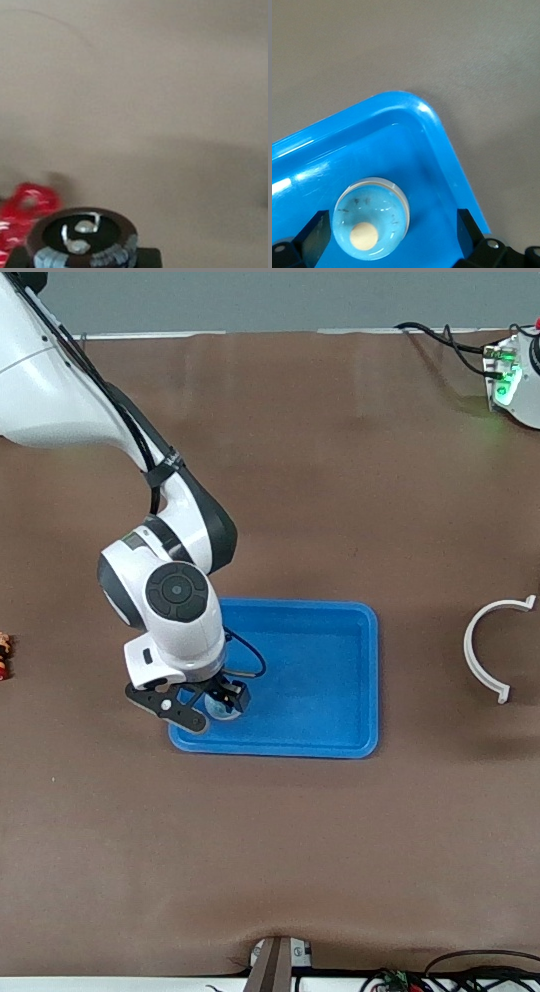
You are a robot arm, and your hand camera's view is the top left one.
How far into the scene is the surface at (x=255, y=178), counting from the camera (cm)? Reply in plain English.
The depth of the surface at (x=255, y=178) is 25.9 cm.

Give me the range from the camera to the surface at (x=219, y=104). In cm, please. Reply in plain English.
The distance between the lens and the surface at (x=219, y=104) is 24.7 cm.

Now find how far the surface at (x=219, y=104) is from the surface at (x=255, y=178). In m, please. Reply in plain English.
Going straight from the surface at (x=255, y=178) to the surface at (x=219, y=104) covers 0.042 m.

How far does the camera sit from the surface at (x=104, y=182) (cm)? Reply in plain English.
The camera is separated from the surface at (x=104, y=182) by 26.4 cm.

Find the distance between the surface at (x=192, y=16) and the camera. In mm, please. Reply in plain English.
The range from the camera to the surface at (x=192, y=16) is 235 mm.

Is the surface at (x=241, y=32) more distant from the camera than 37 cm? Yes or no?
no

